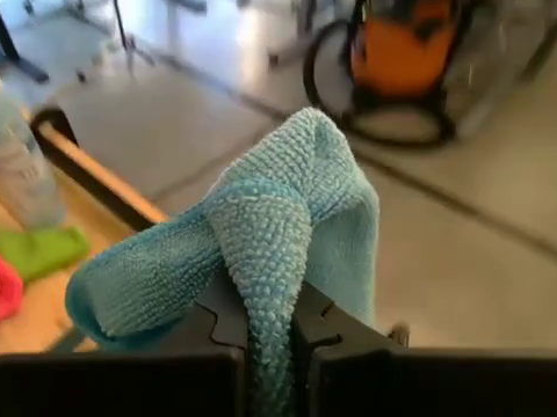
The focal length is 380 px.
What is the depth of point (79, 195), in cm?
53.2
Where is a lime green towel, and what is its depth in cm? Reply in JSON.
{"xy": [42, 250], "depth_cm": 45.3}
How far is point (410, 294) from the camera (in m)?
1.374
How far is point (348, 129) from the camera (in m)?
1.977
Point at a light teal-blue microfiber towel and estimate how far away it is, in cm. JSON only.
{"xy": [281, 224], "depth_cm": 8.9}
